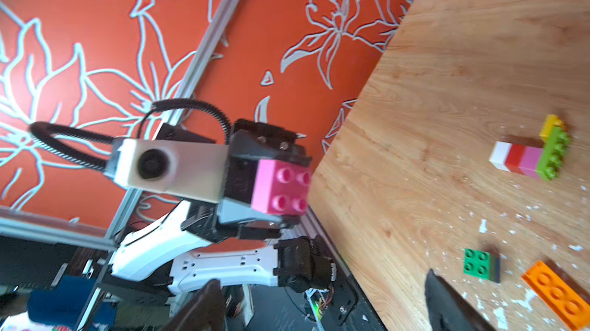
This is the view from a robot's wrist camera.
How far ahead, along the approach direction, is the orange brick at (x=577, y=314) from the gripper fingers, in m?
0.108 m
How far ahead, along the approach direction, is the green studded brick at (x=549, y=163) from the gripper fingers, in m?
0.229 m
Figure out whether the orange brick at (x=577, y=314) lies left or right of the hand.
right
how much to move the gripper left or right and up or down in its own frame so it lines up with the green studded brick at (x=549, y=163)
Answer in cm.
right by 29.7 cm / down by 7.8 cm
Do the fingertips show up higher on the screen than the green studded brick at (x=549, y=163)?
no
